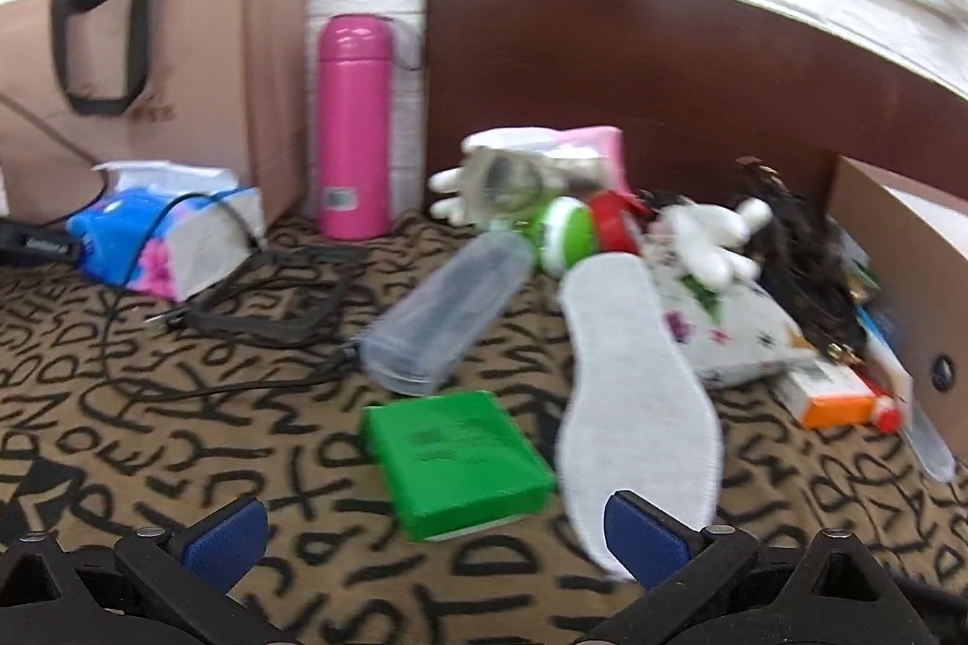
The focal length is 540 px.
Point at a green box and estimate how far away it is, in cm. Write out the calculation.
Pixel: (460, 455)
Edges: (384, 478), (529, 442)
Apparent size = √((529 − 384)² + (478 − 442)²) = 149 px
Physical size ≈ 6.3 cm
Distance = focal length × physical size ÷ apparent size = 540 × 6.3 ÷ 149 = 22.8 cm
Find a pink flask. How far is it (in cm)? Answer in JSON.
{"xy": [356, 127], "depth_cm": 40.7}
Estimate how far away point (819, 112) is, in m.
0.357
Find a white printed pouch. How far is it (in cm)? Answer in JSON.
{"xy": [727, 322], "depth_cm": 26.8}
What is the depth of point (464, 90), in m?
0.420
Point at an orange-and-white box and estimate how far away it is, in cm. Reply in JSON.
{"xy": [838, 397], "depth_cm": 25.4}
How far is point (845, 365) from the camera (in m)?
0.279
